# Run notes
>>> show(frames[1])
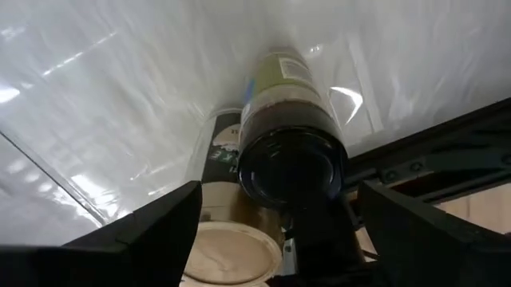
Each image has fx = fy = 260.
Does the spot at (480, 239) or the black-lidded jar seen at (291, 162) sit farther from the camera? The black-lidded jar seen at (291, 162)
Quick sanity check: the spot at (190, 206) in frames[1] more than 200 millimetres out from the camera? Nope
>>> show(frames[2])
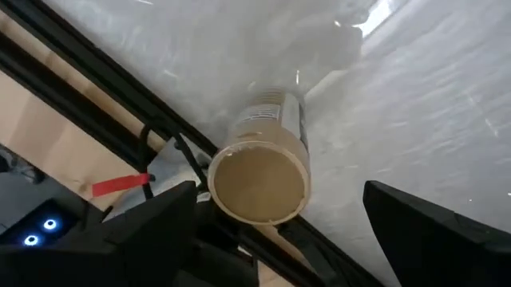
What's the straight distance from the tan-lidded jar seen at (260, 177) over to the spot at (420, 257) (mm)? 86 millimetres
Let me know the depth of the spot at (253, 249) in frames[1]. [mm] 122 millimetres
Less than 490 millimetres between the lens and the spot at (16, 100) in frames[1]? Yep
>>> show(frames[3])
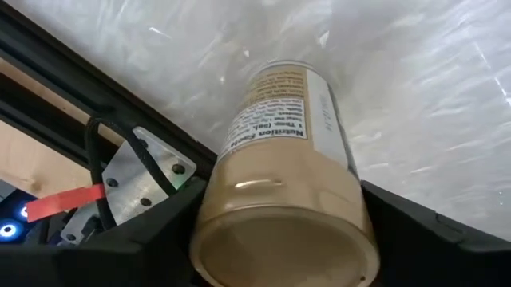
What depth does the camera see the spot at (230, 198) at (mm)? 71 millimetres
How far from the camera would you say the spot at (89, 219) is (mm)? 243 millimetres
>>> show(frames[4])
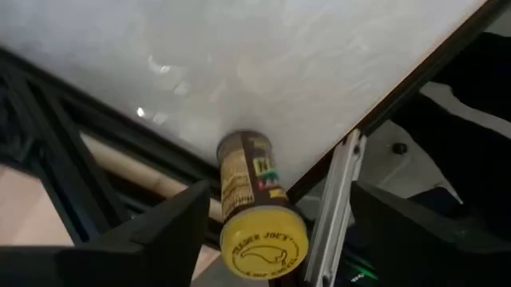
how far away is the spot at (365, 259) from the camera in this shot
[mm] 351 millimetres
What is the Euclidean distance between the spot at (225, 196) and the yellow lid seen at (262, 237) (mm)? 44 millimetres
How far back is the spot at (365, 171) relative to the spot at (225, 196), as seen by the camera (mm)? 1145 millimetres
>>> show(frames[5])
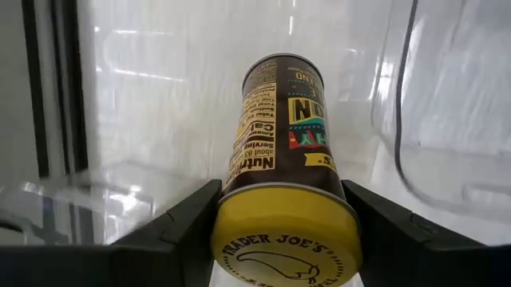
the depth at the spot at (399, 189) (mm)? 237 millimetres
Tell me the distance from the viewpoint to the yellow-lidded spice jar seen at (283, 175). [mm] 78 millimetres
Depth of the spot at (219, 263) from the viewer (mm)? 82 millimetres
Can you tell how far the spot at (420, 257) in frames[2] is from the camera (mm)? 75 millimetres
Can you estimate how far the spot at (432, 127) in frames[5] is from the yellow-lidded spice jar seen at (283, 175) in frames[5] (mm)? 204 millimetres
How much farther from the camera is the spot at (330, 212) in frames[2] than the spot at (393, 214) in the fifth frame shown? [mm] 219 millimetres
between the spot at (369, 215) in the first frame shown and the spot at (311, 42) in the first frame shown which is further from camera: The spot at (311, 42) in the first frame shown
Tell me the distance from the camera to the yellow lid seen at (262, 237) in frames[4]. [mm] 138 millimetres
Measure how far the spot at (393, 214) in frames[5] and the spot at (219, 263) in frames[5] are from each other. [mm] 54 millimetres
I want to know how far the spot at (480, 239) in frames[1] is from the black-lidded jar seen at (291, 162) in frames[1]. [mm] 58 millimetres
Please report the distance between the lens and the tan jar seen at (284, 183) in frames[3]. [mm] 69 millimetres
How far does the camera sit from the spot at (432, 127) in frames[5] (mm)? 221 millimetres
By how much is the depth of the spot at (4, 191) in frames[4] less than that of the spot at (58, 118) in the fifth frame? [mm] 62 millimetres
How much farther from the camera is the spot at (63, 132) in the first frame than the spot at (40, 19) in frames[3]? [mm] 58 millimetres
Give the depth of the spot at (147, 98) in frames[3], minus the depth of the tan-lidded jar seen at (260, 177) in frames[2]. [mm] 38 millimetres
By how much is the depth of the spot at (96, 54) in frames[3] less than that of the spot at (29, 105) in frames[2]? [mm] 107 millimetres
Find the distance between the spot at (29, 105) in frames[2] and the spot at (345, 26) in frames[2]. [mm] 326 millimetres
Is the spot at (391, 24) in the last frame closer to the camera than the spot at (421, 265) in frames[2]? Nope
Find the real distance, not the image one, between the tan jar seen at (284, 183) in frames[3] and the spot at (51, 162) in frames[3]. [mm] 257 millimetres
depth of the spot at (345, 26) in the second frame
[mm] 203 millimetres
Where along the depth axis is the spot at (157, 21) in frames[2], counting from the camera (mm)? 220 millimetres
